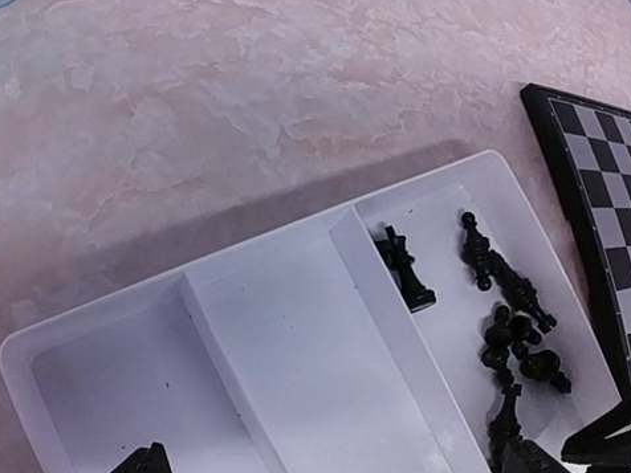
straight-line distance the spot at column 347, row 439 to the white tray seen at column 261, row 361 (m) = 0.05
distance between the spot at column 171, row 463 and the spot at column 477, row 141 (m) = 0.27
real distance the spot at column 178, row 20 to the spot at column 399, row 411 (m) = 0.25
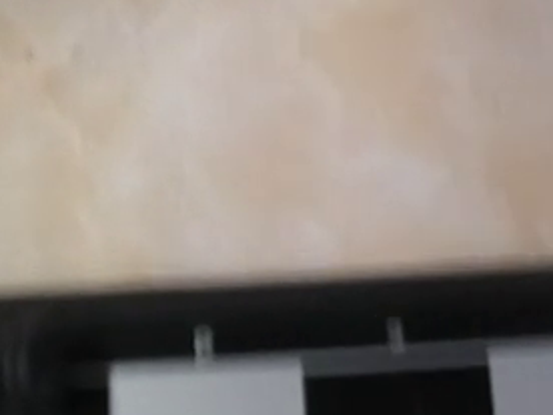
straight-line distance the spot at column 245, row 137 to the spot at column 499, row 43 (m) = 0.05
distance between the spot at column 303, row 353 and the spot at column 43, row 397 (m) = 0.04
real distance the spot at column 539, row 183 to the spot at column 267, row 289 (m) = 0.06
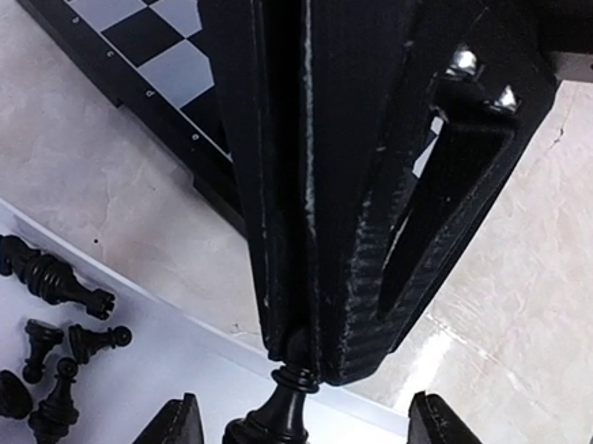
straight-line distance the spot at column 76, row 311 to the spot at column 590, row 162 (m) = 0.34
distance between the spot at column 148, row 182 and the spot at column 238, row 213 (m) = 0.05
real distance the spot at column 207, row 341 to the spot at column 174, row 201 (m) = 0.07
